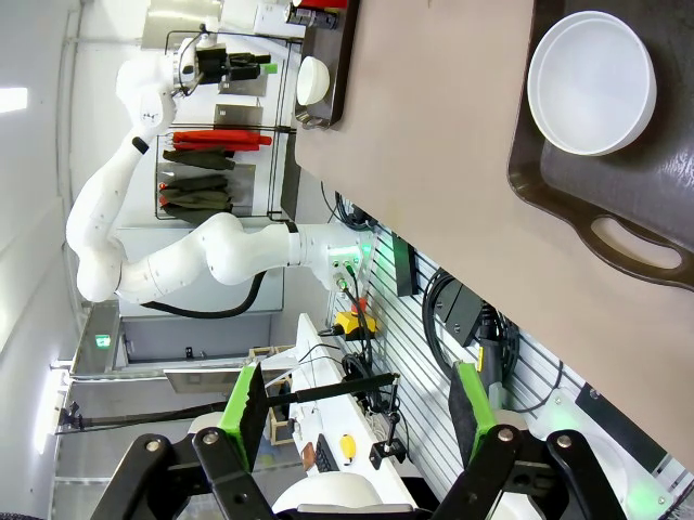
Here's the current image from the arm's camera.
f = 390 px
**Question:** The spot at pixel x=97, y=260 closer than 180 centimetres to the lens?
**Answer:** yep

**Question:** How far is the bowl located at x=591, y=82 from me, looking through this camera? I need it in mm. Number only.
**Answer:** 258

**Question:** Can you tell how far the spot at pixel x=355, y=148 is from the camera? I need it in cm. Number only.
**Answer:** 71.8

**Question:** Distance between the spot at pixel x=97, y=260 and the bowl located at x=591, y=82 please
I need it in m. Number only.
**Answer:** 0.911

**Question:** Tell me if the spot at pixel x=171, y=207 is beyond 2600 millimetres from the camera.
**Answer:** yep

